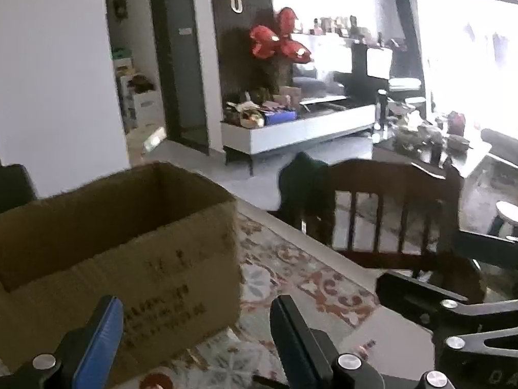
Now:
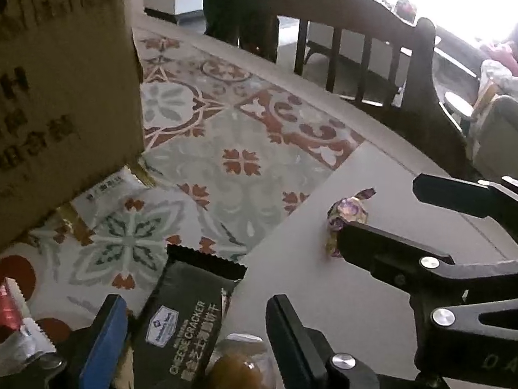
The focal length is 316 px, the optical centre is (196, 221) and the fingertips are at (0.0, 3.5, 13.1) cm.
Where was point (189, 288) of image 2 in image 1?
out of view
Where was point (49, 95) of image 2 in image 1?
[196, 294]
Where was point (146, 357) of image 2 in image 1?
out of view
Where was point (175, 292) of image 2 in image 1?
out of view
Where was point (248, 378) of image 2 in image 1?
out of view
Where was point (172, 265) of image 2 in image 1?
[254, 385]
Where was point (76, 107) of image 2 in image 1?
[208, 300]
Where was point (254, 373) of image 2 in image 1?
out of view
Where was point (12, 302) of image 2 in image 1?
out of view
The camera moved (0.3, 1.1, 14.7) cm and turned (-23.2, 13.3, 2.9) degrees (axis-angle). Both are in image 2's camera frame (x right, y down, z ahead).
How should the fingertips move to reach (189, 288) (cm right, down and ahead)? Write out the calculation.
In image 1: out of view, so can't triangulate
Depth by eye ≈ 14.2 cm
Right of the camera = (x − centre x) × depth / focal length = (189 − 196) × 14.2 / 316 = -0.3 cm
Down from the camera = (y − centre y) × depth / focal length = (288 − 221) × 14.2 / 316 = 3.0 cm
Offset = (right, down, depth) − fingertips = (-0.3, 3.0, 14.2) − (0.0, 3.5, 13.1) = (-0.3, -0.5, 1.1) cm
Between the fingers? maybe
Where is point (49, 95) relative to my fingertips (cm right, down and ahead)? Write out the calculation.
In image 1: (196, 294)
Lens distortion: too large to triangulate
Depth by eye ≈ 12.4 cm
Right of the camera ≈ -6.6 cm
Down from the camera ≈ -5.7 cm
Offset = (right, down, depth) − fingertips = (-6.6, -5.7, 12.4) − (0.0, 3.5, 13.1) = (-6.6, -9.2, -0.7) cm
Between the fingers? no
